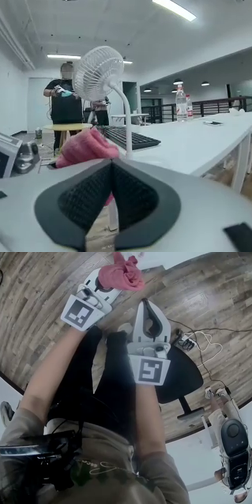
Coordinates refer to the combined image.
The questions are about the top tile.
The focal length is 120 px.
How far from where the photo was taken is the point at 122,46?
13.918 ft

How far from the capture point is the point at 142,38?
12.259 feet

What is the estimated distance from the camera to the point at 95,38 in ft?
11.220

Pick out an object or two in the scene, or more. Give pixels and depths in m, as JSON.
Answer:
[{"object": "fan", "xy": [98, 74], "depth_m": 0.228}]

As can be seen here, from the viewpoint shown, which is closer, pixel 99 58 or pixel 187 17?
pixel 99 58

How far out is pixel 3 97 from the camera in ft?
7.428

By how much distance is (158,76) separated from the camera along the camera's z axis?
4.547 metres

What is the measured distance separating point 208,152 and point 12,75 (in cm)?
473.1

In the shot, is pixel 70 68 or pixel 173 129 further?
pixel 70 68

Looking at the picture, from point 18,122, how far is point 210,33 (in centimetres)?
678.0

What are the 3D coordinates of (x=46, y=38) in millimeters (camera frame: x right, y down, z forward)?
(-2834, -3008, 2928)

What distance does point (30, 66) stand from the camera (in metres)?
3.230

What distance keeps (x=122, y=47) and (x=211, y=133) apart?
5.093 meters

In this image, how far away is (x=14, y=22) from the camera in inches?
60.28

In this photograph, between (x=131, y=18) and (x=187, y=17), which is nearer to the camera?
(x=187, y=17)

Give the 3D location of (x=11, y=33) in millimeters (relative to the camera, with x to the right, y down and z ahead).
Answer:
(-2512, -1879, 1353)

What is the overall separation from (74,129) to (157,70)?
4514 millimetres

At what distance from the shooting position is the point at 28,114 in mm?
3781
